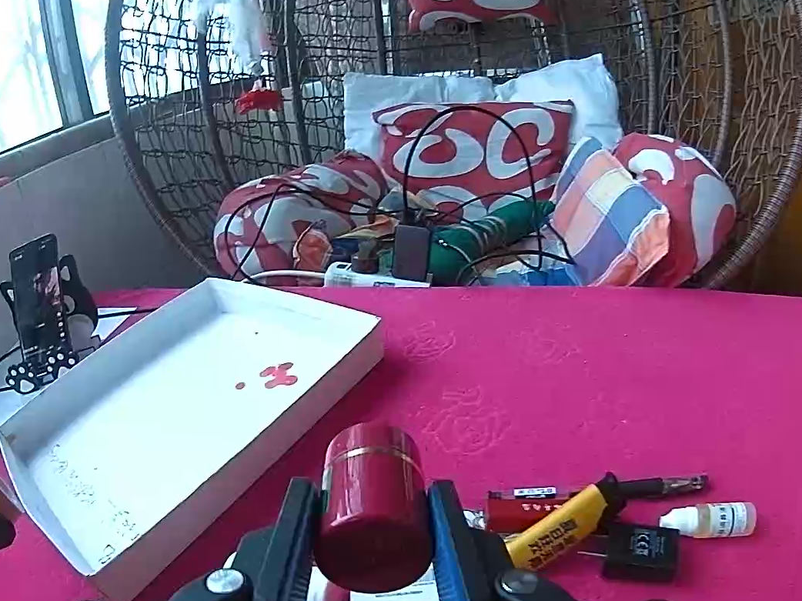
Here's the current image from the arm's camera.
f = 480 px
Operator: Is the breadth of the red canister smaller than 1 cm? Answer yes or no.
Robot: no
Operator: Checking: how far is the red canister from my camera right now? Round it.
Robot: 10 cm
